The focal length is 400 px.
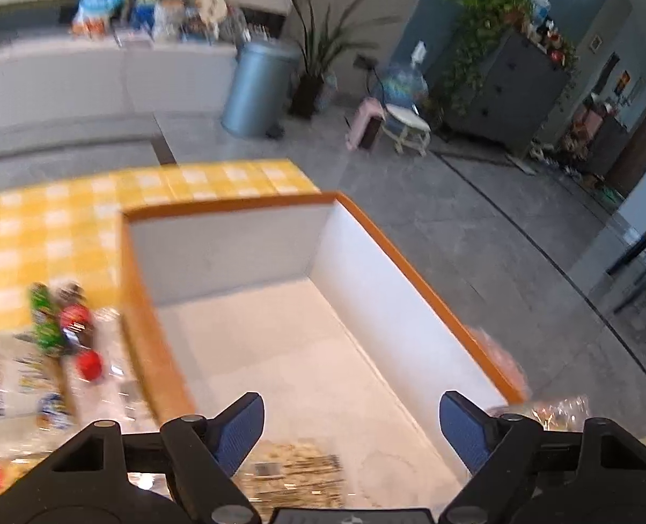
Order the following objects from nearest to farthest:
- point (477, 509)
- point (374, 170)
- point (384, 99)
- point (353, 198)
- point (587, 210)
1. point (477, 509)
2. point (353, 198)
3. point (374, 170)
4. point (384, 99)
5. point (587, 210)

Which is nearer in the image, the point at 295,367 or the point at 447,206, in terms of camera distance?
the point at 295,367

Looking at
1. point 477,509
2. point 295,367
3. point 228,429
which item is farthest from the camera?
point 295,367

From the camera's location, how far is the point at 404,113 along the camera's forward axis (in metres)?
1.95

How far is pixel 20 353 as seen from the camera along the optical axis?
220 millimetres

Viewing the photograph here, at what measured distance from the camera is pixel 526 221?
194.0 cm

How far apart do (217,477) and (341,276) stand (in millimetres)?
323

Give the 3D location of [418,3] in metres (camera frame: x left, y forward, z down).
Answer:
(-0.491, 1.842, -1.454)

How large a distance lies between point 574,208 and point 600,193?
4.776 feet

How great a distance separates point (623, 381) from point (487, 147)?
6.883 ft

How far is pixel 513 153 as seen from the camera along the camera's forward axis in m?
2.99

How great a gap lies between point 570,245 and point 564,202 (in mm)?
820

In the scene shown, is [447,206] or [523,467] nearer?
[523,467]

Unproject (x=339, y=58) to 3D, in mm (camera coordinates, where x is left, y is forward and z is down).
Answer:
(-72, 1943, -1090)

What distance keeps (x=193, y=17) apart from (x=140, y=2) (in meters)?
0.24

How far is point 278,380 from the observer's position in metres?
0.32

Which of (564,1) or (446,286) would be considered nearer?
(446,286)

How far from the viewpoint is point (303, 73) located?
5.678ft

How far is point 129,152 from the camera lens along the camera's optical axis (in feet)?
3.93

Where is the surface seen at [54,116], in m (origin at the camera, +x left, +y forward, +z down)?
(0.991, 1.165, -0.561)

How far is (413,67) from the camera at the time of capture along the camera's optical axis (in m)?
2.00

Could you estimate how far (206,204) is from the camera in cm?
28.7

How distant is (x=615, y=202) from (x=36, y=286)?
4820 mm
